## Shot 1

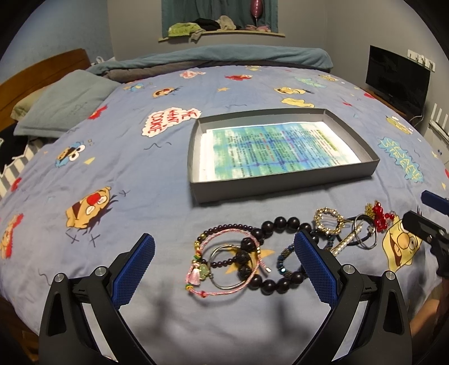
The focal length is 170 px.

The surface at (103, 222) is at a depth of 19.0 centimetres.
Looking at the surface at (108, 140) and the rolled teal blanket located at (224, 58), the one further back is the rolled teal blanket located at (224, 58).
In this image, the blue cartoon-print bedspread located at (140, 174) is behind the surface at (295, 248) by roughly 16.3 centimetres.
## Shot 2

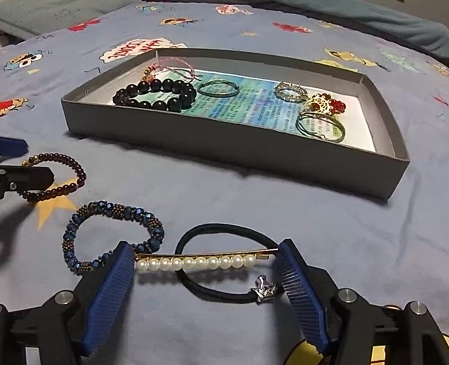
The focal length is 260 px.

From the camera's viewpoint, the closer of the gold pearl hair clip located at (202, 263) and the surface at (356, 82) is the gold pearl hair clip located at (202, 263).
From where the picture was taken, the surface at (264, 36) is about 53.3 centimetres away.
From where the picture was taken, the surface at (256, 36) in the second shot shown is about 53.3 centimetres away.
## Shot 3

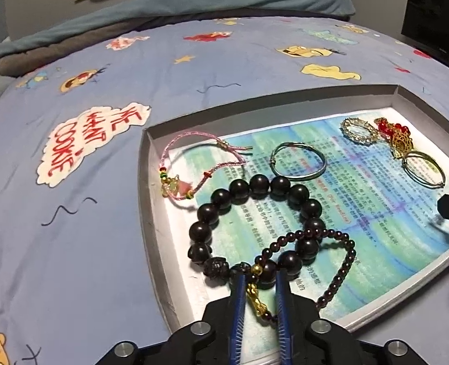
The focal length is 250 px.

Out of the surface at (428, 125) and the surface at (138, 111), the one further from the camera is the surface at (138, 111).
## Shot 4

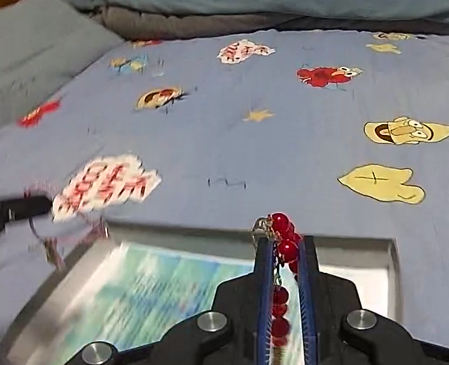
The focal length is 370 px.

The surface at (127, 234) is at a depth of 38.0 centimetres.
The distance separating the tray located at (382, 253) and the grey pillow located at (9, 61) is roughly 104.2 centimetres.
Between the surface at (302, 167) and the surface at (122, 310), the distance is 26.5 centimetres.
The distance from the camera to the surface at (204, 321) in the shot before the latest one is 8.0 centimetres.
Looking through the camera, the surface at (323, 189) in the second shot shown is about 16.6 centimetres away.
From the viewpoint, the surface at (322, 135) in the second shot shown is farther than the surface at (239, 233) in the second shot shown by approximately 8.1 centimetres.
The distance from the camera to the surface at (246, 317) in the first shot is 12.5 centimetres.
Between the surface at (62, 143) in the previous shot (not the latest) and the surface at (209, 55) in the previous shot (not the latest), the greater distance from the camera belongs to the surface at (209, 55) in the previous shot (not the latest).
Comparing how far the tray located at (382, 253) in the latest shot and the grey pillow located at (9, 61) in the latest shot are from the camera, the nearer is the tray.
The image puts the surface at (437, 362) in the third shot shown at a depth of 7.3 centimetres.
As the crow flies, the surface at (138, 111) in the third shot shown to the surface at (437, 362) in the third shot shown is 36.7 centimetres.
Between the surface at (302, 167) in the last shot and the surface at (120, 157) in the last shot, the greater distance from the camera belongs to the surface at (120, 157) in the last shot.
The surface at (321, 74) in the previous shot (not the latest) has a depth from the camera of 34.6 centimetres.
